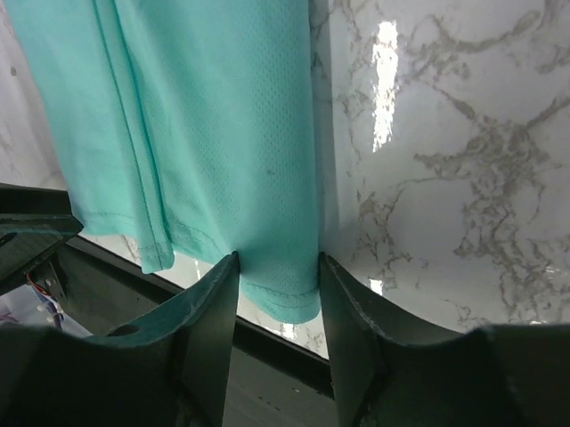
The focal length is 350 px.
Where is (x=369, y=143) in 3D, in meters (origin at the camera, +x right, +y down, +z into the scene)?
(0.029, -0.024, 0.118)

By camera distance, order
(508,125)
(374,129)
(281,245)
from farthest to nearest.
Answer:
1. (281,245)
2. (374,129)
3. (508,125)

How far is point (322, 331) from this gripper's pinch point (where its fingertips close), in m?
0.05

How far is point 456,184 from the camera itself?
10.7 cm

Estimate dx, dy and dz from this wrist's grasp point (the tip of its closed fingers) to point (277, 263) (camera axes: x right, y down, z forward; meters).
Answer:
(0.000, -0.001, -0.007)

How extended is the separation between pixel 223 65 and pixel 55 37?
0.441ft

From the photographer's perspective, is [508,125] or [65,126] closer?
[508,125]

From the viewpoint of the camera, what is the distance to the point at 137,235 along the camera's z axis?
0.19 m

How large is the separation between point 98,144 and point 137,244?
0.231ft

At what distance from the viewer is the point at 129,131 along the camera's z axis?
0.17 metres

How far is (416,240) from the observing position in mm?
122

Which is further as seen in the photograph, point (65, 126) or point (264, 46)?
point (65, 126)

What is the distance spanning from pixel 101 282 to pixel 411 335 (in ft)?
1.06

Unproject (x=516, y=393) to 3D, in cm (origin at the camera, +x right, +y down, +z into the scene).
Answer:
(2.0, 1.6, 3.0)

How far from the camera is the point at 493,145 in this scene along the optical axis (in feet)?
0.32

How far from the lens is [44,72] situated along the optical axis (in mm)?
213

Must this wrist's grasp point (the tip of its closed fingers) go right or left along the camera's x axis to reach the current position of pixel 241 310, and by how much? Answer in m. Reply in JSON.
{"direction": "left", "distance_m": 0.023}

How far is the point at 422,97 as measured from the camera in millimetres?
102

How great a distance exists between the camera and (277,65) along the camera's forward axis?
0.364ft

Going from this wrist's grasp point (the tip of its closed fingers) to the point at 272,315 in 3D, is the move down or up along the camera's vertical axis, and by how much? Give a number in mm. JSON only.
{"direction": "down", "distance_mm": 24}

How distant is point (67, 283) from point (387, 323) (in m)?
0.40

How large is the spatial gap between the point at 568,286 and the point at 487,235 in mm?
25

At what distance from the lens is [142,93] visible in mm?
166

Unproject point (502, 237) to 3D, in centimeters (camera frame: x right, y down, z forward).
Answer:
(6.7, 0.7, 10.5)

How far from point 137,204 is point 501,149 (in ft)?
0.54

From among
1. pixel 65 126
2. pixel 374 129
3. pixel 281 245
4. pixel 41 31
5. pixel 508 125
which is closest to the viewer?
pixel 508 125

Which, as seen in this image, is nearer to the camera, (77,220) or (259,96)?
(259,96)
